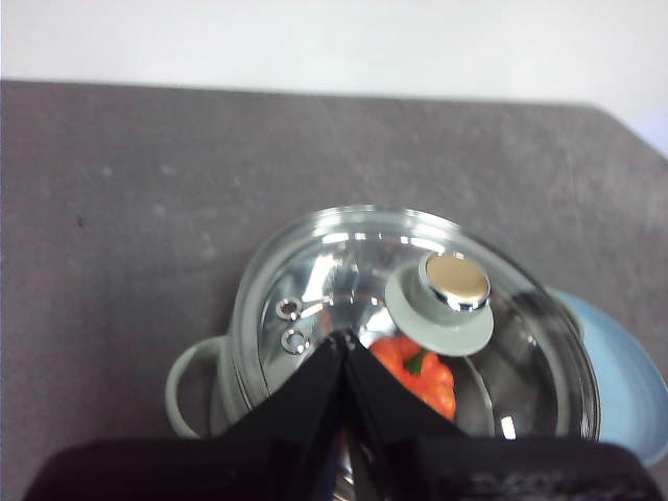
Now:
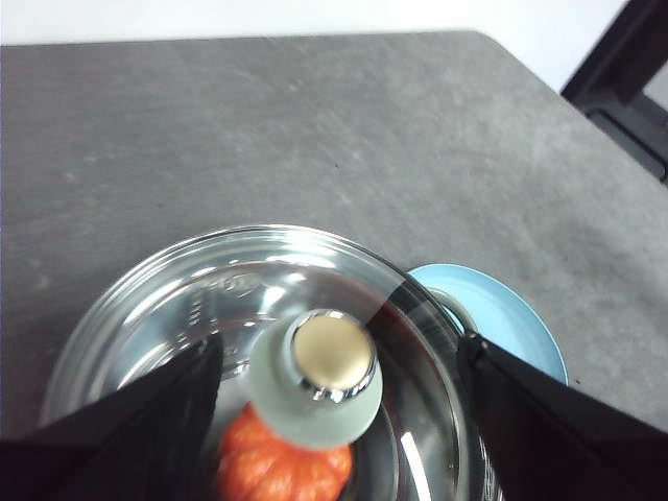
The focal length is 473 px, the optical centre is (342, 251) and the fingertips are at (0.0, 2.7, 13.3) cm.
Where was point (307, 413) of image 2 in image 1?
[435, 325]
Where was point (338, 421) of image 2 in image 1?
[459, 335]
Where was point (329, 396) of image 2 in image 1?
[455, 305]
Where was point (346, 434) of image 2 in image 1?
[464, 346]
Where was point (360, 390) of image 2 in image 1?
[480, 308]
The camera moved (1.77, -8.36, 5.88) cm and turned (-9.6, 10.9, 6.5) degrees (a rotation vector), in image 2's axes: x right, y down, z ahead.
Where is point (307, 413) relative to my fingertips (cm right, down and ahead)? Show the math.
Match in image 1: (435, 325)
Lens distortion: small
With the camera's turn undone = (435, 325) rotated by (9.6, -10.9, -6.5) degrees = (346, 239)
Shift in y = 239 - 413 = -174 px
Pixels from centre = 239 - 251 = -12 px
Depth = (focal length * move down - pixels from centre * move ahead) / shift = (473 * (-8.36) - (-12) * 5.88) / (-174) = (-3954.28 - (-70.56)) / (-174) = -3883.72 / (-174) = 22.3 cm
Right of the camera = (x - centre x) * depth / focal length = (307 - 342) * 22.3 / 473 = -1.7 cm
Down from the camera = (y - centre y) * depth / focal length = (413 - 251) * 22.3 / 473 = 7.6 cm
From the fingertips = (right, down, depth) - fingertips = (-1.7, 7.6, 22.3) - (0.0, 2.7, 13.3) = (-1.7, 4.9, 9.0) cm
If I closed now, would that point be between the fingertips? no
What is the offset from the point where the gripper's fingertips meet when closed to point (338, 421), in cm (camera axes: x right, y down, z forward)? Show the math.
Match in image 1: (459, 335)
Lens distortion: small
With the camera's turn undone = (459, 335) rotated by (9.6, -10.9, -6.5) degrees = (370, 245)
Shift in y = 245 - 421 = -176 px
Pixels from centre = 245 - 251 = -6 px
Depth = (focal length * move down - pixels from centre * move ahead) / shift = (473 * (-8.36) - (-6) * 5.88) / (-176) = (-3954.28 - (-35.28)) / (-176) = -3919 / (-176) = 22.3 cm
Right of the camera = (x - centre x) * depth / focal length = (338 - 342) * 22.3 / 473 = -0.2 cm
Down from the camera = (y - centre y) * depth / focal length = (421 - 251) * 22.3 / 473 = 8.0 cm
From the fingertips = (right, down, depth) - fingertips = (-0.2, 8.0, 22.3) - (0.0, 2.7, 13.3) = (-0.2, 5.3, 9.0) cm
If I closed now, would that point be between the fingertips? no
